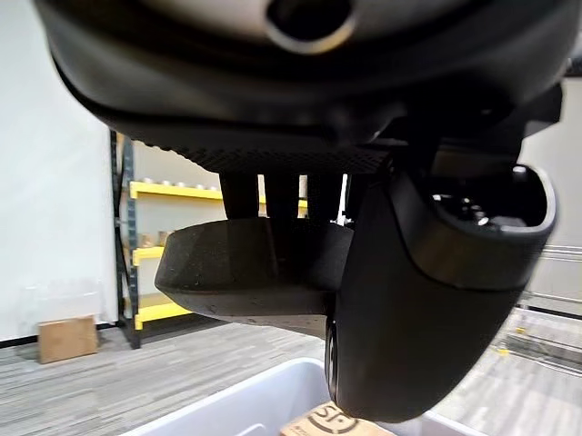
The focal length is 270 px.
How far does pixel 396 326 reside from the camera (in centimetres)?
6.9

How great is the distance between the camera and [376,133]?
0.196ft

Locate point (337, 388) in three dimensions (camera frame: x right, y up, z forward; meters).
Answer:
(0.013, -0.061, 0.105)

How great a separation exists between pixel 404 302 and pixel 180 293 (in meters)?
0.090

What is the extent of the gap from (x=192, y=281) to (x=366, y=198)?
0.258 feet

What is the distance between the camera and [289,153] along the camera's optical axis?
0.080m

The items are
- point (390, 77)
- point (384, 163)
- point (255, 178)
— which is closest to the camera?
point (390, 77)

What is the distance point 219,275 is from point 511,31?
0.106m

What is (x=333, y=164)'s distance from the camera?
0.085 meters

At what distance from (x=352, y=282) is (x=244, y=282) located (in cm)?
4.5

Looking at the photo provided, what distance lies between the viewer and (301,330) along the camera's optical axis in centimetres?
13.2

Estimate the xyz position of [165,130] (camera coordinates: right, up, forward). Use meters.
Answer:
(-0.030, 0.022, 0.062)

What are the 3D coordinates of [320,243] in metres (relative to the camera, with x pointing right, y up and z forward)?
(0.007, -0.006, 0.112)

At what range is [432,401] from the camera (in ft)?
0.284

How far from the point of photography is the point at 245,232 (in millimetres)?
113

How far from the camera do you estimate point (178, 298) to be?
0.118 m

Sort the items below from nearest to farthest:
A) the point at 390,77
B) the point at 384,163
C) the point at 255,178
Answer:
the point at 390,77
the point at 384,163
the point at 255,178

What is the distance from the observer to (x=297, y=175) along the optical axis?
10.5 centimetres

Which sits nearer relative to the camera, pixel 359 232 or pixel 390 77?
pixel 390 77

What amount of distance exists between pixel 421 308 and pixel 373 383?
3.7 cm

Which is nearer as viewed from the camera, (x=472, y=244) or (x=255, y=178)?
(x=472, y=244)
